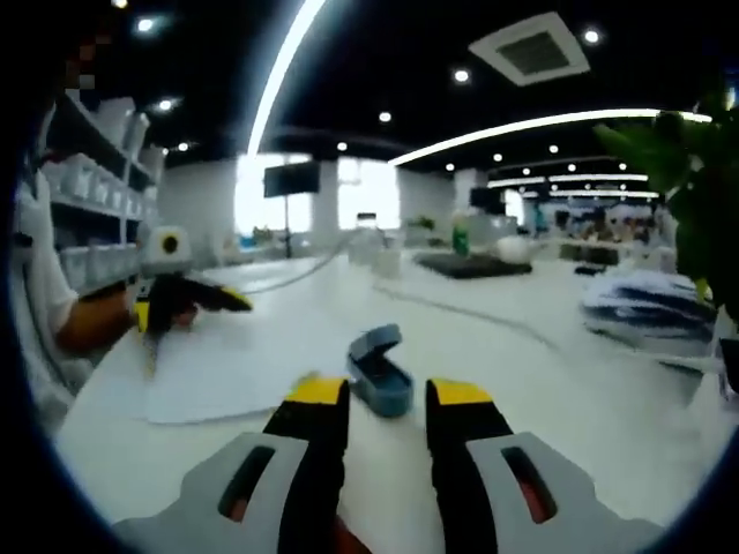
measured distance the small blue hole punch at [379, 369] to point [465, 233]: 90 centimeters
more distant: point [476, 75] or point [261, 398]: Point [476, 75]
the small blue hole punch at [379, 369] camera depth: 15 centimeters
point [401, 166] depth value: 544 centimeters
